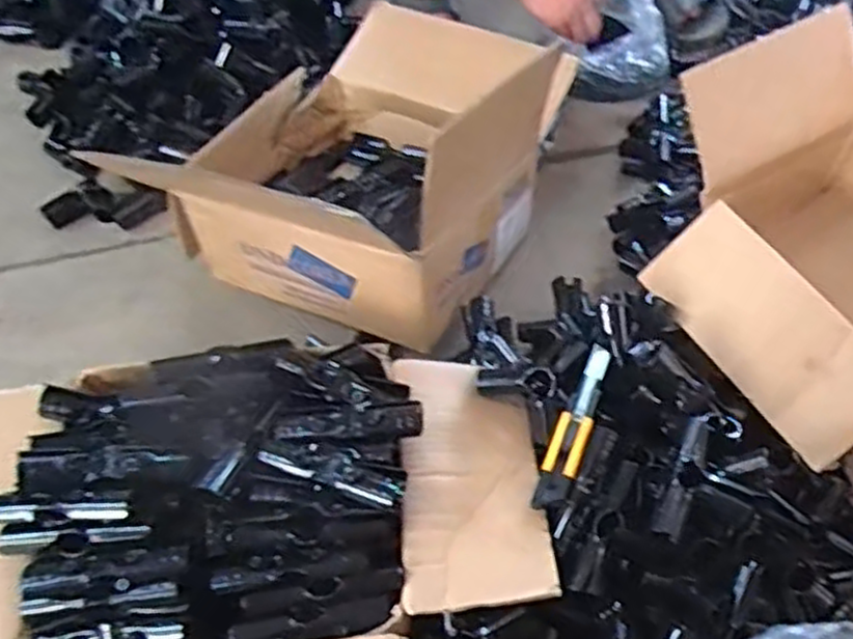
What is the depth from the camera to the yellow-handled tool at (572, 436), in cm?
78.0
